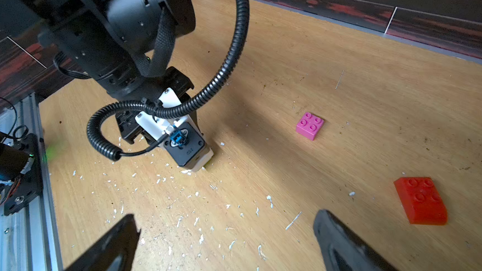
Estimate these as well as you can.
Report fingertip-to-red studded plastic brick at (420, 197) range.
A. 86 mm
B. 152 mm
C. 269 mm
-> C
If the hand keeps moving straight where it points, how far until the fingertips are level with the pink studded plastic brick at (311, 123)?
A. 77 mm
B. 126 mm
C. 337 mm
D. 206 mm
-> D
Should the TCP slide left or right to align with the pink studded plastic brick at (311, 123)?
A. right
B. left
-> A
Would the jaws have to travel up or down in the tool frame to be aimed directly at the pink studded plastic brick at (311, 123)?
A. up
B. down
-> B
